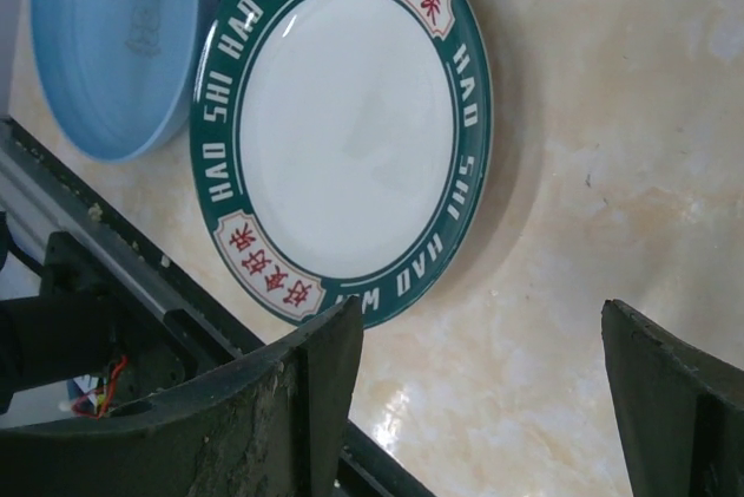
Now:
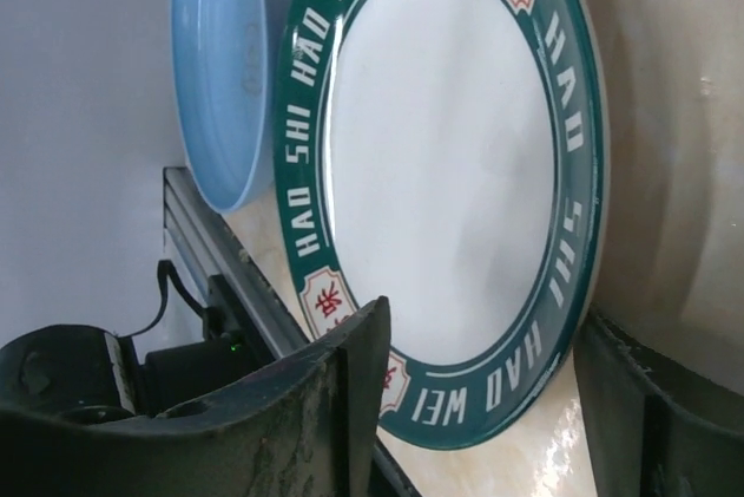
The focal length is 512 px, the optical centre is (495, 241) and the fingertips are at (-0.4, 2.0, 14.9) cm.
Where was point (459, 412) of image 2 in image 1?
[373, 303]
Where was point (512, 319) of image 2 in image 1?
[417, 235]
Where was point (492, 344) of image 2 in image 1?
[401, 253]
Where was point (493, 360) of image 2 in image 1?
[402, 264]
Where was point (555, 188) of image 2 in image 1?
[453, 150]
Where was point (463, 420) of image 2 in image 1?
[378, 307]
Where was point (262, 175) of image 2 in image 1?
[171, 127]
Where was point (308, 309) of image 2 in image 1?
[221, 245]
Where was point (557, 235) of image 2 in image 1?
[454, 178]
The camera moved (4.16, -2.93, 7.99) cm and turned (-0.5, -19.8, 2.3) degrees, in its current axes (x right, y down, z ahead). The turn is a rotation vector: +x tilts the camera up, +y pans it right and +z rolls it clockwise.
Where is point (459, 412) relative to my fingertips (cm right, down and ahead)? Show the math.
In image 1: (373, 303)
Lens distortion: small
With the camera's turn undone = (373, 303) rotated by (0.5, 19.8, -2.3) degrees = (555, 298)
Parallax in y = 298 − 412 = -114 px
Pixels from centre = 298 − 241 = 57 px
Depth = (focal length × move down − pixels from centre × move ahead) / parallax = (512 × (-2.93) − 57 × 7.99) / (-114) = (-1500.16 − 455.43) / (-114) = -1955.59 / (-114) = 17.2 cm
Right of the camera = (x − centre x) × depth / focal length = (459 − 495) × 17.2 / 512 = -1.2 cm
Down from the camera = (y − centre y) × depth / focal length = (412 − 241) × 17.2 / 512 = 5.7 cm
From the fingertips = (right, down, depth) − fingertips = (-1.2, 5.7, 17.2) − (-0.4, 2.0, 14.9) = (-0.8, 3.7, 2.3) cm
Is that point where the fingertips would close? no
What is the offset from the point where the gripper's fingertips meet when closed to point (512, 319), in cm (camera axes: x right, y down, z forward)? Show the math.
In image 1: (417, 235)
Lens distortion: small
With the camera's turn undone = (417, 235) rotated by (0.5, 19.8, -2.3) degrees = (595, 230)
Parallax in y = 230 − 319 = -89 px
Pixels from centre = 230 − 241 = -11 px
Depth = (focal length × move down − pixels from centre × move ahead) / parallax = (512 × (-2.93) − (-11) × 7.99) / (-89) = (-1500.16 − (-87.89)) / (-89) = -1412.27 / (-89) = 15.9 cm
Right of the camera = (x − centre x) × depth / focal length = (512 − 495) × 15.9 / 512 = 0.5 cm
Down from the camera = (y − centre y) × depth / focal length = (319 − 241) × 15.9 / 512 = 2.4 cm
From the fingertips = (right, down, depth) − fingertips = (0.5, 2.4, 15.9) − (-0.4, 2.0, 14.9) = (0.9, 0.4, 1.0) cm
Is that point where the fingertips would close? yes
